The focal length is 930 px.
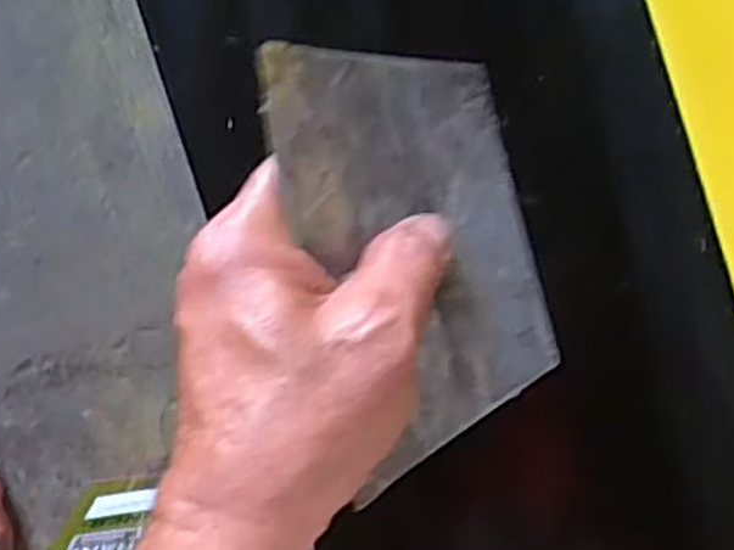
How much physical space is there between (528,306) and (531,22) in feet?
0.34

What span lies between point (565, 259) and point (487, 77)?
2.90 inches

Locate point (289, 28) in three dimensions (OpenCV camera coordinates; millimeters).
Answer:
(-30, -94, 354)

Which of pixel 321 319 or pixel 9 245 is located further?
pixel 9 245

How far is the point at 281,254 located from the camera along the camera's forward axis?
10.78 inches

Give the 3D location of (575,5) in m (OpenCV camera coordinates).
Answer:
(0.075, -0.098, 0.335)

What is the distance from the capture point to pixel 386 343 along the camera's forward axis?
0.26 m

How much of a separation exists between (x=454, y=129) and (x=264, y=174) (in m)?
0.08

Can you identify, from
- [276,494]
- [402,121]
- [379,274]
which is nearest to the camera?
[276,494]

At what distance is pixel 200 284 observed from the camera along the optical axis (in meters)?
0.27

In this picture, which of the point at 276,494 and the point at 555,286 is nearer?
the point at 276,494

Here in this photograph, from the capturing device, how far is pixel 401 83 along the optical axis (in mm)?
317

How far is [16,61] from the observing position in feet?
2.94

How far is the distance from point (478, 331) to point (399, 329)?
74mm

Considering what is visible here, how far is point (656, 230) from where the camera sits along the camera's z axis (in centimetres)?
33.7

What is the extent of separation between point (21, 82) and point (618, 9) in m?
0.71

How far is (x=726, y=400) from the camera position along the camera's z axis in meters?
0.34

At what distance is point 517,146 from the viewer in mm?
345

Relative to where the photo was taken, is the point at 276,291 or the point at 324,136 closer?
the point at 276,291

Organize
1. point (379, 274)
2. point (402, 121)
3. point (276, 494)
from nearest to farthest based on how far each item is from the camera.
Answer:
point (276, 494), point (379, 274), point (402, 121)

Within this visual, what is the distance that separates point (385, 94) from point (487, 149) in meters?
0.05

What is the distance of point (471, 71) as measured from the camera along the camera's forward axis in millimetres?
339

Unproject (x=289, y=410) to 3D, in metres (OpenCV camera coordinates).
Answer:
(-0.021, 0.037, 0.251)
